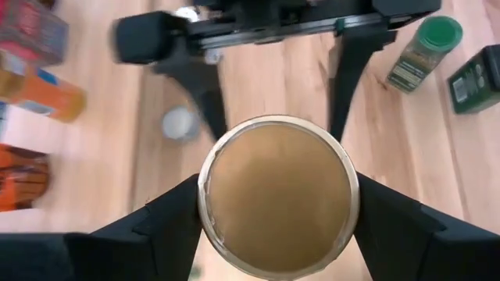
If the gripper were directly over the green bottle at <436, 39> but should be over the orange bottle at <33, 90>, which way should it shift to correct the error, right or left?
A: left B: right
Answer:
A: left
Would a person facing the camera need to reach to their left to get the orange bottle at <33, 90>?
A: no B: yes
Answer:
A: no
If a hand at the photo's centre retreats from the green bottle at <436, 39>, does it go right or left?
A: left B: right
Answer:
A: left
